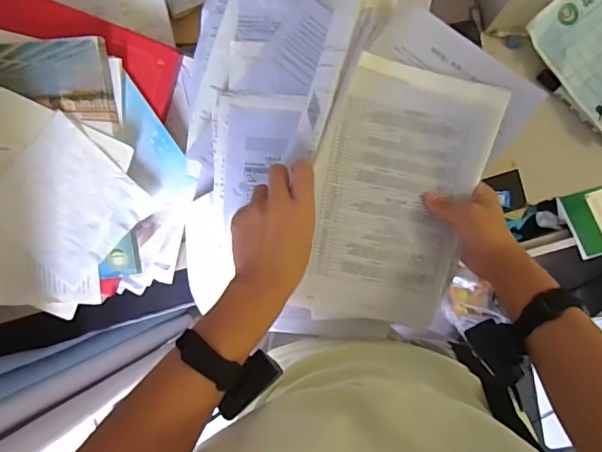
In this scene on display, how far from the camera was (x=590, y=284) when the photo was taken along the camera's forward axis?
53.73 inches

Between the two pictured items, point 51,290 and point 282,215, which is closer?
point 282,215

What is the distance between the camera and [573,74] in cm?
65.5

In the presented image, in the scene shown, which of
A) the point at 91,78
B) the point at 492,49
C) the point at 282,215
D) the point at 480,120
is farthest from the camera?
the point at 492,49

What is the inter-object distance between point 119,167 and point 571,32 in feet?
2.045

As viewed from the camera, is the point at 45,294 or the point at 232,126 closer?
the point at 232,126

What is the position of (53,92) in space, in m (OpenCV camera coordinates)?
(-0.305, -0.163, 0.619)

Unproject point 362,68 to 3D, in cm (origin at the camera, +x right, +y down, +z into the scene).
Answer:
(7.1, -17.7, 55.7)

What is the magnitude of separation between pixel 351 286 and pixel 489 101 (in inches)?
10.32

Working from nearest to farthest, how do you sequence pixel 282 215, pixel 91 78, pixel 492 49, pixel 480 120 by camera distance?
pixel 282 215, pixel 480 120, pixel 91 78, pixel 492 49

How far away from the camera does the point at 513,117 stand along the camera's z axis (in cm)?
53.4

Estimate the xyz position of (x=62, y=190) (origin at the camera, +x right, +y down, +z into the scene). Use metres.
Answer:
(-0.307, -0.044, 0.636)

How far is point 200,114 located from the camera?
0.606 meters

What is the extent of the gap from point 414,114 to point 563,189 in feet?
0.917

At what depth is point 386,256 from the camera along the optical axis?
570 mm

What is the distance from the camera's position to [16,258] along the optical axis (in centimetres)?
65.0

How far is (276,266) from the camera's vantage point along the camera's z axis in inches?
17.95

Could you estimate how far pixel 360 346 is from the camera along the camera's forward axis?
0.568 metres

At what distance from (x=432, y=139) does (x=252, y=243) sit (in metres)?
0.261

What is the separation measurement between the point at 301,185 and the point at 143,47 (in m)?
0.329

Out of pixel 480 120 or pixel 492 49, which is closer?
pixel 480 120

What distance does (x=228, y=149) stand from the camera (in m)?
0.588

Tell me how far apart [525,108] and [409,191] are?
15.2 centimetres
